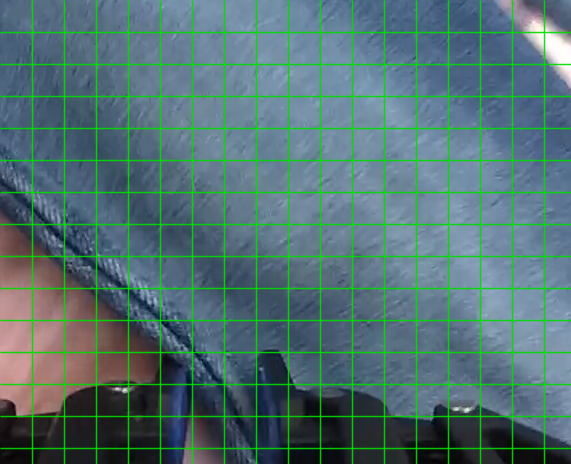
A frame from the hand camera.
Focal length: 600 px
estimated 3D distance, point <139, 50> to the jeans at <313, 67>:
2 inches
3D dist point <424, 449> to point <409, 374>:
3 inches
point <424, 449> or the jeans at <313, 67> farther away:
The jeans at <313, 67>
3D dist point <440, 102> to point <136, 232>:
4 inches
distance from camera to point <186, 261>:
6 inches
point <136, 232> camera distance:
6 inches
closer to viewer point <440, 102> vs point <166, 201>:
Point <166, 201>
